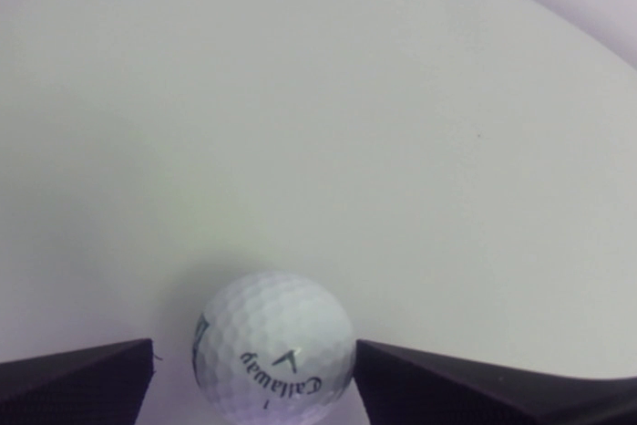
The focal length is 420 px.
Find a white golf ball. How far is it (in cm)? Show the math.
Pixel: (276, 333)
Endpoints: (192, 352), (354, 352)
Size in the image = 354 − 192 = 162 px
Real size ≈ 4.3 cm
Distance from the camera = focal length × real size ÷ size in the image = 420 × 4.3 ÷ 162 = 11.1 cm
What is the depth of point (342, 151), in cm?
16.1
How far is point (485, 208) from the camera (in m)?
0.150
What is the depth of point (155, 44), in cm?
19.0
